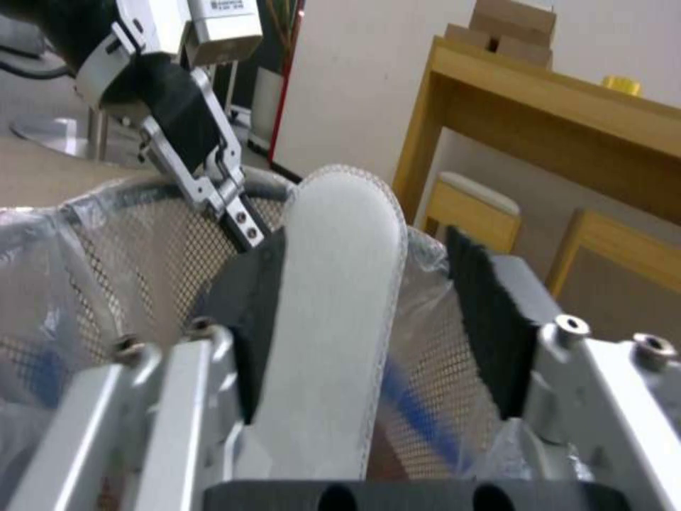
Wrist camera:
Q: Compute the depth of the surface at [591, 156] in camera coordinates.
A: It's roughly 1441 millimetres from the lens.
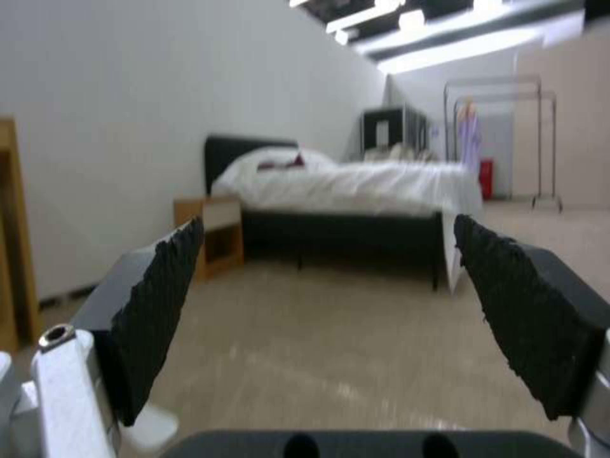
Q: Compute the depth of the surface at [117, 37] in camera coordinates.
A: It's roughly 2172 millimetres from the lens.
